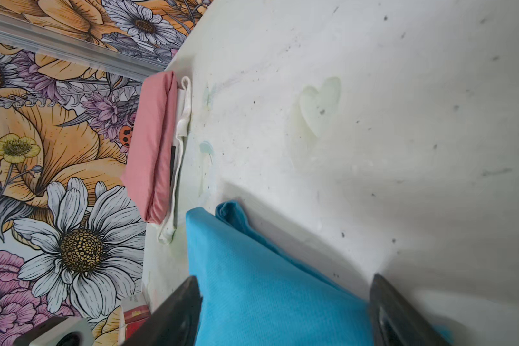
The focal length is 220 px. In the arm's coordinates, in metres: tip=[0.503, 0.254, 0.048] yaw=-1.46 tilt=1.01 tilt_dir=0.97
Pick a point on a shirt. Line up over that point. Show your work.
Shirt: at (265, 287)
Spot straight below the gripper: (338, 266)
Error right in the picture ≈ -0.029 m
Error up in the picture ≈ -0.012 m
Picture right, in the arm's axes = (cos(yaw), sin(yaw)) = (cos(-1.46), sin(-1.46)) = (0.111, -0.994)
Picture up, in the arm's axes = (-sin(yaw), cos(yaw)) = (0.994, 0.111)
Move = error right × picture right + error up × picture up = -0.029 × (0.111, -0.994) + (-0.012) × (0.994, 0.111) = (-0.015, 0.027) m
Target = tip + move = (0.503, 0.254) + (-0.015, 0.027) = (0.488, 0.281) m
Distance to move = √((-0.015)² + 0.027²) = 0.031 m
Lined up before moving (within 0.02 m)? 0.031 ≥ 0.02, so no
